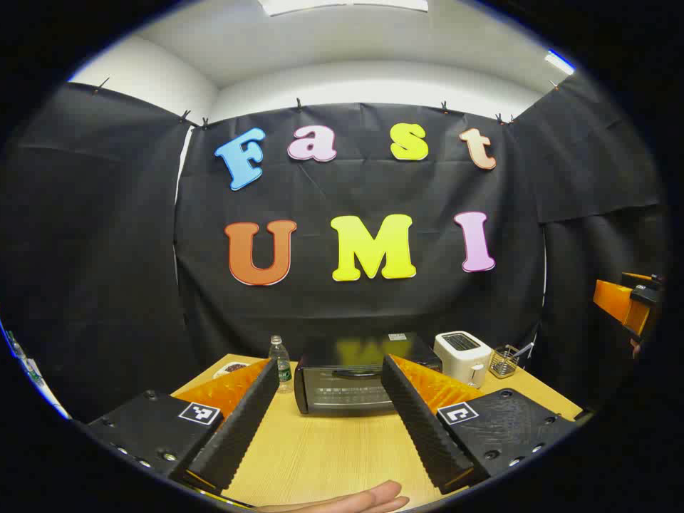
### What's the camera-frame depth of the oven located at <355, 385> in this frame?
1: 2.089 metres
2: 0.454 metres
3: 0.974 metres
2: 0.454 metres

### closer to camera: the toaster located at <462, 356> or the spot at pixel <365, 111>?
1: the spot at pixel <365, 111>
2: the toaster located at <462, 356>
2: the toaster located at <462, 356>

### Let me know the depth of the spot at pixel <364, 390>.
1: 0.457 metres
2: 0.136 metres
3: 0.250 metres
1: 0.457 metres

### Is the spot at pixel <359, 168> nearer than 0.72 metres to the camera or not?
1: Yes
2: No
2: No

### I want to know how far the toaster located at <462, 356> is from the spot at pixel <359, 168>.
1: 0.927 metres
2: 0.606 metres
1: 0.927 metres

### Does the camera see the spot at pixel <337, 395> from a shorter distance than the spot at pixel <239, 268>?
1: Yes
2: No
1: Yes

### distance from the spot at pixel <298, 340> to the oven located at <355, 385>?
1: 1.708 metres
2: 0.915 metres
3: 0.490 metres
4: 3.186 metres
3: 0.490 metres

